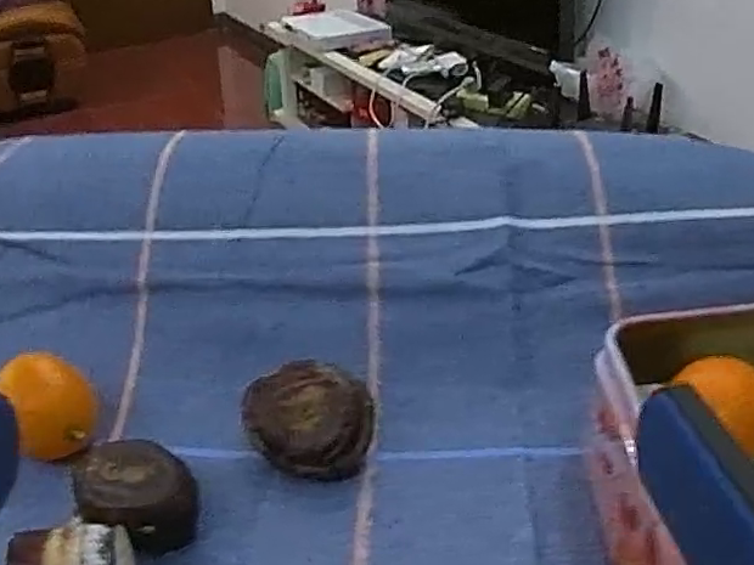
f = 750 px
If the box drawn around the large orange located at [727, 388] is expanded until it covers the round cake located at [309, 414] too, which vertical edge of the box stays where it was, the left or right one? right
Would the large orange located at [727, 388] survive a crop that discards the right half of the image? no
